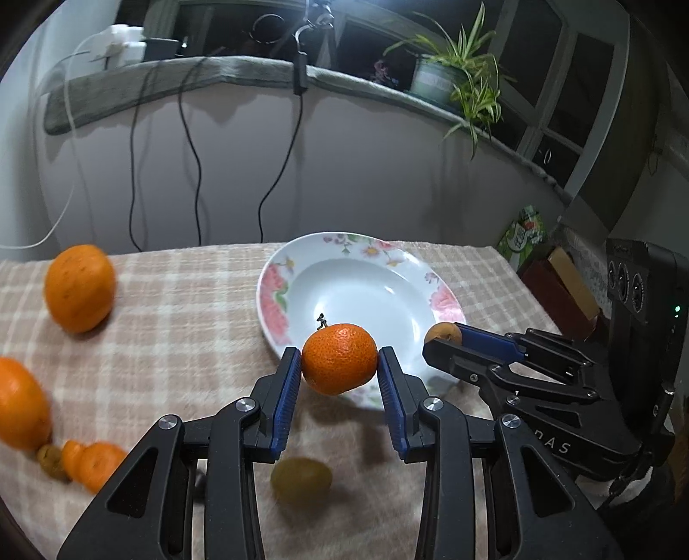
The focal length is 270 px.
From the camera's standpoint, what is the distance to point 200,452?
0.202 ft

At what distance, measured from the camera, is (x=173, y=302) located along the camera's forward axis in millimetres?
187

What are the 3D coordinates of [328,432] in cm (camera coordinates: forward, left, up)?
(15.3, 0.7, -9.5)

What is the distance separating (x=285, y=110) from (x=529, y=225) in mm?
748

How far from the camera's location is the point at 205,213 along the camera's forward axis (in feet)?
1.285

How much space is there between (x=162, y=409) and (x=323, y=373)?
0.115 metres

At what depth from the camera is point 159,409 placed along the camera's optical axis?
0.415 feet

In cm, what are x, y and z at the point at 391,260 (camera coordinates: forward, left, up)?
(26.2, -5.2, 2.6)

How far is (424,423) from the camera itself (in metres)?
0.072

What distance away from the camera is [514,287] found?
0.358 m

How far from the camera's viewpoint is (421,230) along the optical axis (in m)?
0.602

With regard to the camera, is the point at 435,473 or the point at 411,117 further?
the point at 411,117

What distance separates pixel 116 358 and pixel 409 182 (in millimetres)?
533

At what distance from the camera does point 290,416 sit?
0.086 metres

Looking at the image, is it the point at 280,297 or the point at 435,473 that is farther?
the point at 280,297

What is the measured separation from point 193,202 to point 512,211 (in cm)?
83.4

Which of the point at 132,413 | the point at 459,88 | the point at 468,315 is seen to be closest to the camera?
the point at 132,413
